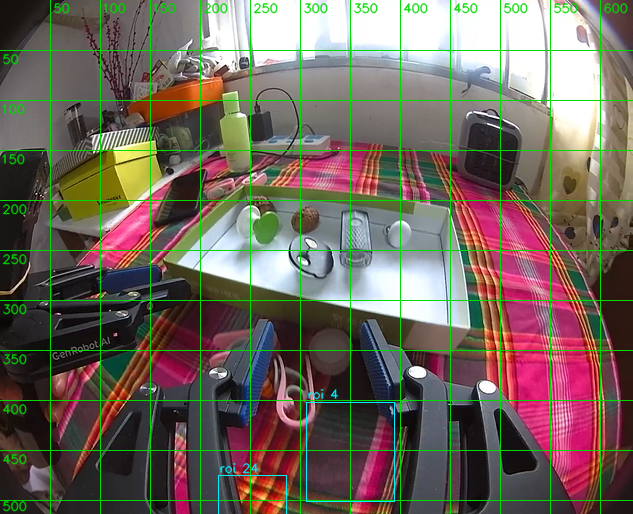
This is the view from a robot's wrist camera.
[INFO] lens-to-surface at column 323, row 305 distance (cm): 14.6
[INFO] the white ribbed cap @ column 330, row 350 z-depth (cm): 14.3
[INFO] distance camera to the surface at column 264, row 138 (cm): 47.8
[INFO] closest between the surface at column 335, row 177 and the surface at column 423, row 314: surface at column 423, row 314
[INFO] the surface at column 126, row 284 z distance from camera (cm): 14.9
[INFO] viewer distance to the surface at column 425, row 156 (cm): 45.0
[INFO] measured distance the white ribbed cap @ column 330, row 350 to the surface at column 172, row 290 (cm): 11.1
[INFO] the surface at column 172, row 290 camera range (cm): 14.2
